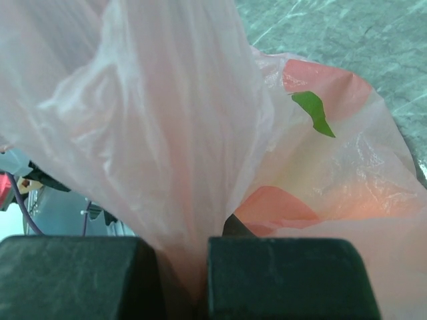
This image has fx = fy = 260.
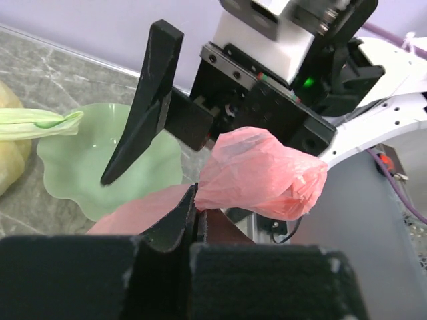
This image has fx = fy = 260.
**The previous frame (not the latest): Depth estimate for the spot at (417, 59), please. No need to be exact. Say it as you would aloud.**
Two hundred eleven millimetres

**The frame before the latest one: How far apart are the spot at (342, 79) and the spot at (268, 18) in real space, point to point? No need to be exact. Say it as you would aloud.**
One hundred eighty-two millimetres

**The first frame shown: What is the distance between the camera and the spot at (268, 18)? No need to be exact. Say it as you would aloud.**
Three hundred forty-nine millimetres

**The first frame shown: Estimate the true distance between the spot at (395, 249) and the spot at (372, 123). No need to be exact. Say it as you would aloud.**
Ninety-seven millimetres

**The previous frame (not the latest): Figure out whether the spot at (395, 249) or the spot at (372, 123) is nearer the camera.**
The spot at (395, 249)

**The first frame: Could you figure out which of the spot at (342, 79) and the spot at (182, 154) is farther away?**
The spot at (342, 79)

